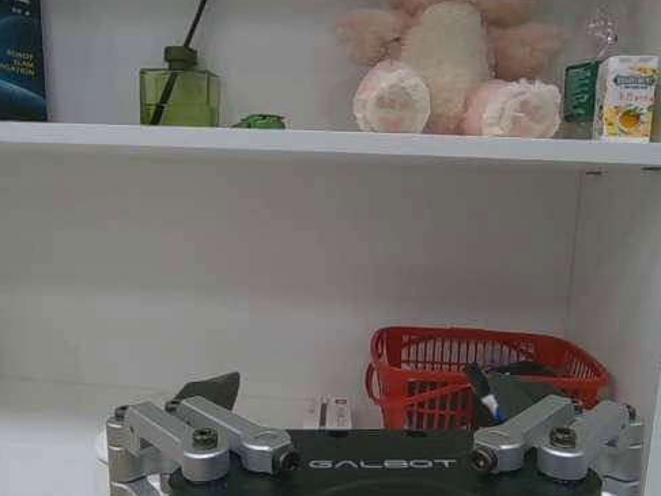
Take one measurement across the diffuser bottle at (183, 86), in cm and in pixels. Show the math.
Real size ~ 9.7 cm
Opposite edges: (140, 86), (219, 86)
Size in pixels = 219 - 140 = 79 px
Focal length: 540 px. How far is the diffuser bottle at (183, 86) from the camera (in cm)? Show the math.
Depth = focal length * real size / size in pixels = 540 * 9.7 / 79 = 66.3 cm
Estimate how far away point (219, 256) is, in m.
0.731
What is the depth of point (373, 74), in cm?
50.6
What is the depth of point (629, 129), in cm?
48.3
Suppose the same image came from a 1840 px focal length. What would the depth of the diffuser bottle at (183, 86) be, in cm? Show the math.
Depth = focal length * real size / size in pixels = 1840 * 9.7 / 79 = 225.9 cm
